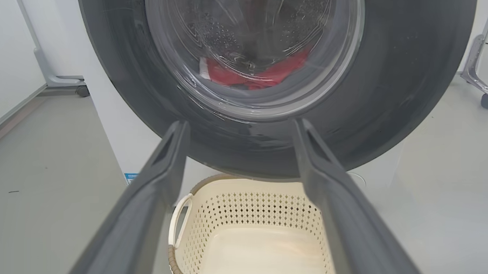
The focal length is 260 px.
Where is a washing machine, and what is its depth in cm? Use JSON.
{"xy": [277, 3], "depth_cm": 43.0}
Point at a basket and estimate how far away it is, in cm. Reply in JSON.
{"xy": [249, 234], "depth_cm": 56.1}
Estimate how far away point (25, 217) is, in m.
0.648
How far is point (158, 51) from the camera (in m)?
0.436
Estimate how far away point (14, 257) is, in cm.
55.5
